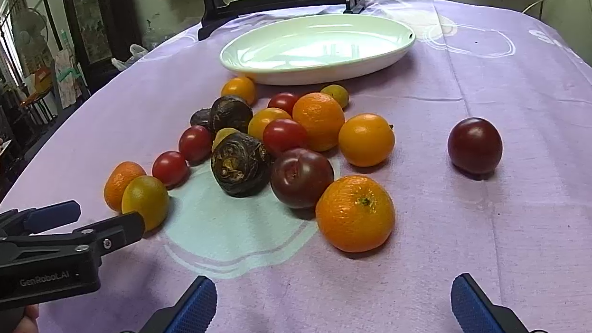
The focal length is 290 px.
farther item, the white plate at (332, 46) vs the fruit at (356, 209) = white plate
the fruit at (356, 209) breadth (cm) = 4.2
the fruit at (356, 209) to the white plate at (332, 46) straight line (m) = 0.315
